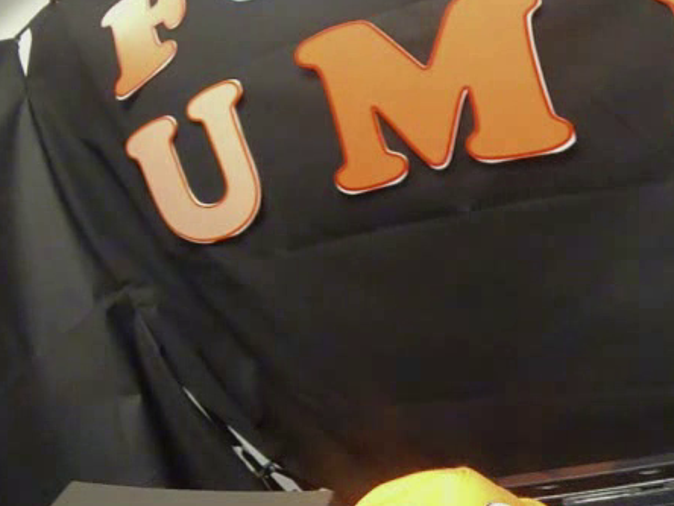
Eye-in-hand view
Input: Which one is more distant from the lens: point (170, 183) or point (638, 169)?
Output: point (170, 183)
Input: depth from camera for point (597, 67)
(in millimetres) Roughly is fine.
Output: ~623 mm
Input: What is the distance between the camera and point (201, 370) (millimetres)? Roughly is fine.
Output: ~1113 mm
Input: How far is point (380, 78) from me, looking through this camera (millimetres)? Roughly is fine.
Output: ~744 mm
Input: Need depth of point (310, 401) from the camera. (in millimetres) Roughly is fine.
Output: ~1050 mm
